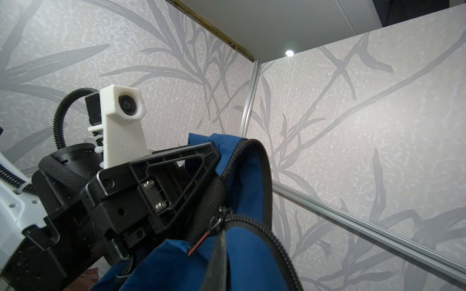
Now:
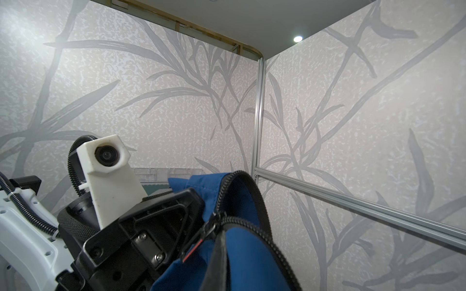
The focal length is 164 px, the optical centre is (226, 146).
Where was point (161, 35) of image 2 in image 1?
[163, 9]
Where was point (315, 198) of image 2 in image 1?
[287, 200]
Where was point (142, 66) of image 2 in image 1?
[137, 36]
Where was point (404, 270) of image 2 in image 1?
[353, 268]
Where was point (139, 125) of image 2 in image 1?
hidden
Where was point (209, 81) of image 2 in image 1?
[205, 70]
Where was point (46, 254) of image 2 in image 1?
[10, 206]
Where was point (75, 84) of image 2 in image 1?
[56, 36]
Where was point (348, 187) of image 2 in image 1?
[318, 193]
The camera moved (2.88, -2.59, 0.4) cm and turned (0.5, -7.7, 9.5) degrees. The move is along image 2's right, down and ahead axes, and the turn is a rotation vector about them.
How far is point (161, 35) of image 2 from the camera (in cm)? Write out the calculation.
Same point in image 1: (163, 9)
Lens distortion: small, but non-square pixels can throw off triangulation
Depth by eye ≈ 65.3 cm
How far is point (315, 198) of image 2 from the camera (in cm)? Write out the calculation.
Same point in image 1: (287, 200)
Lens distortion: small
Without the rotation = (287, 200) rotated by (-0.5, 7.7, -9.5) degrees = (323, 192)
Disparity in x = 323 - 315 = 8 px, too small to triangulate
Depth by eye ≈ 61.7 cm
